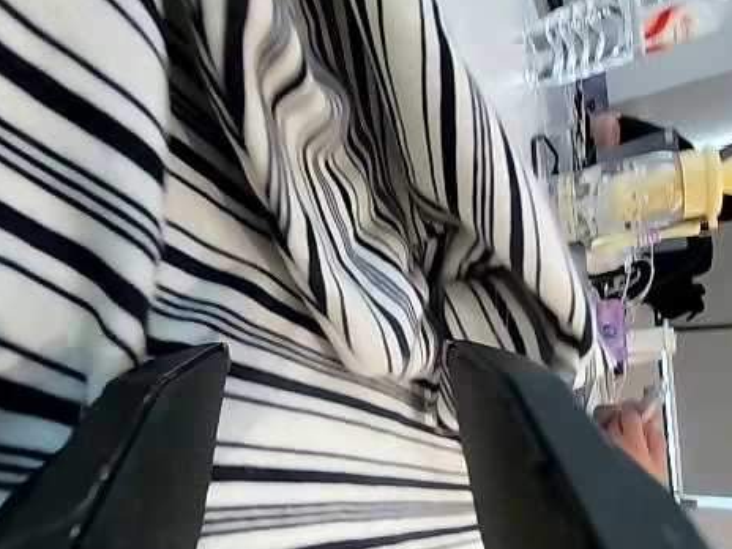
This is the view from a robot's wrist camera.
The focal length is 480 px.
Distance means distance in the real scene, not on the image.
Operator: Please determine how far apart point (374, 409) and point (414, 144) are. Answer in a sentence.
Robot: Measured in 3D, the distance from point (374, 409) to point (414, 144) is 0.090 m.
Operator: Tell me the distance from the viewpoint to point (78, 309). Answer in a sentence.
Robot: The depth of point (78, 309) is 0.080 m.
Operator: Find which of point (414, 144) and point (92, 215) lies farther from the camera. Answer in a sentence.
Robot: Of the two, point (414, 144) and point (92, 215), the farther is point (414, 144).
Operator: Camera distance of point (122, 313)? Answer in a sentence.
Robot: The distance from the camera to point (122, 313) is 0.087 m.
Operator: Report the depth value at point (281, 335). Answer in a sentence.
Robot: The z-distance from the camera to point (281, 335) is 0.131 m.
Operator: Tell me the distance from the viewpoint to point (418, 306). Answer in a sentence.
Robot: The estimated depth of point (418, 306) from the camera is 0.153 m.
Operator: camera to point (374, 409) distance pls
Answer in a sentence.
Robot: From the lens, point (374, 409) is about 0.169 m away.
